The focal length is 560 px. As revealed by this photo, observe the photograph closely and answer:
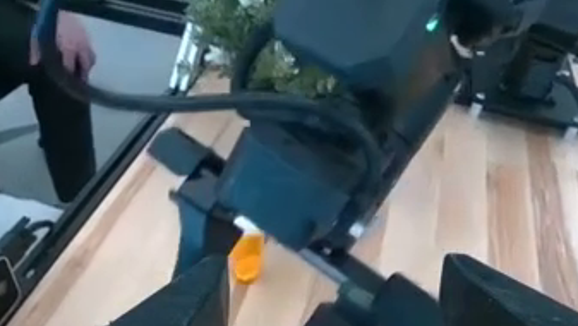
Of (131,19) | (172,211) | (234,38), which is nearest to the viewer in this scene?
(234,38)

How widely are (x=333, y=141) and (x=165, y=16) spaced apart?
1.764ft

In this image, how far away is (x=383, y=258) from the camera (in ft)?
1.481

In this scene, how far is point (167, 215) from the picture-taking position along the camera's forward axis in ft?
1.511

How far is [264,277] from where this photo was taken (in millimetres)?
423

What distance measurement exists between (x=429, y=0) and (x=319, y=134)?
67mm

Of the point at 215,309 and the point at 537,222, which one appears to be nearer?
the point at 215,309

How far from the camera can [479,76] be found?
0.650 meters

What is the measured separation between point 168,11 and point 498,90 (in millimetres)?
421

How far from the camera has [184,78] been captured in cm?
61.4

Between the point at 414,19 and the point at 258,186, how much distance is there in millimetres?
88

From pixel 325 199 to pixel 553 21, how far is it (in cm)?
44.9

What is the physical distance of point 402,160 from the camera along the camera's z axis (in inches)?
10.88

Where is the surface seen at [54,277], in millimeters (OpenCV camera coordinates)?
(-171, 83, 399)

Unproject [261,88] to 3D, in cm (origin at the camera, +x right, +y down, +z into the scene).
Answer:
(-2.2, -5.8, 43.7)

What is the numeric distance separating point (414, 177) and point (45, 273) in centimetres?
33.5

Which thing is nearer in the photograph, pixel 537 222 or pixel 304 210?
pixel 304 210

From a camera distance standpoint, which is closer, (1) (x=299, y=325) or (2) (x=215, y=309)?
(2) (x=215, y=309)

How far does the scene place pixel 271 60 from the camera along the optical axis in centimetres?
40.5

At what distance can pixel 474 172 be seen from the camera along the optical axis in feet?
1.819

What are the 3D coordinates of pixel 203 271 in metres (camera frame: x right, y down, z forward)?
(-0.015, 0.019, 0.094)

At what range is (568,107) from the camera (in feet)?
2.077

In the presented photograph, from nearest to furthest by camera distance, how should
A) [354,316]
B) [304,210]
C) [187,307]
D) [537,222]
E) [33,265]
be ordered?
[187,307]
[304,210]
[354,316]
[33,265]
[537,222]
